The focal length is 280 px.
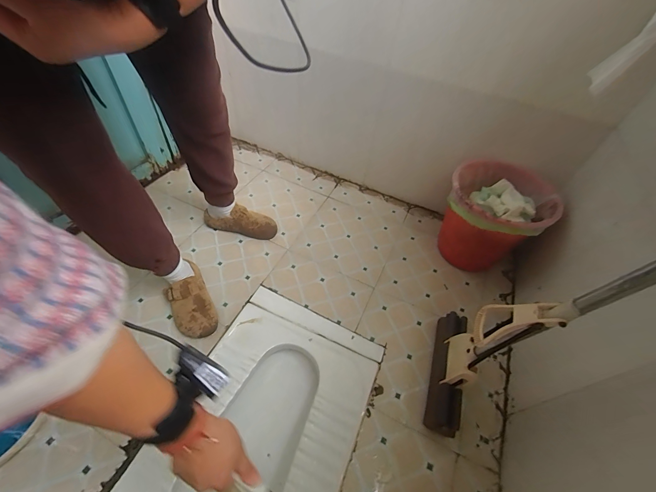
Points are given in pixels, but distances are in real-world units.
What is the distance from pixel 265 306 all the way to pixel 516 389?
2.202ft

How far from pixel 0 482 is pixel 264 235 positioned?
0.73 metres

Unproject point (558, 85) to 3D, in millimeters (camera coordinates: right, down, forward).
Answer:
(485, -338, 597)

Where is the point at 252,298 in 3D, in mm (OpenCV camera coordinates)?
(-210, 146, 792)

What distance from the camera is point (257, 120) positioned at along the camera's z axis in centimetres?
108.5

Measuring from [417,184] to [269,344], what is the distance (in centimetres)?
78.5

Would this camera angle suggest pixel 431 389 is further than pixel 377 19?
No

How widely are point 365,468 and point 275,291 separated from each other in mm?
461

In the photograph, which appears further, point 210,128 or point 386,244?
point 386,244

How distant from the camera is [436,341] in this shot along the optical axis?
723 mm

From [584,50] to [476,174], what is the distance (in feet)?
1.19

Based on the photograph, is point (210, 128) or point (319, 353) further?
point (319, 353)

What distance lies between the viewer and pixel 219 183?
747 mm

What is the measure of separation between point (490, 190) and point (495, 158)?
9.2 centimetres

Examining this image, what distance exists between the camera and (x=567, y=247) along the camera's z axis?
0.71m

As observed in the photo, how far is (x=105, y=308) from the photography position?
9.38 inches

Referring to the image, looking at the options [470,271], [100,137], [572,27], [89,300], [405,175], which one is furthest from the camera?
[405,175]

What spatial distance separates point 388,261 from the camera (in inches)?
35.60

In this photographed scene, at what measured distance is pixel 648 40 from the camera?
1.374ft

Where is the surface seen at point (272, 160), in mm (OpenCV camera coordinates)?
(-237, -360, 1202)

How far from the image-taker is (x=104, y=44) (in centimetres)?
29.6

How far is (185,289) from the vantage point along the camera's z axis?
70.8 centimetres

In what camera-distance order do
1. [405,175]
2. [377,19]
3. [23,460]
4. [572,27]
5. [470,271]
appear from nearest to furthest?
[23,460], [572,27], [377,19], [470,271], [405,175]
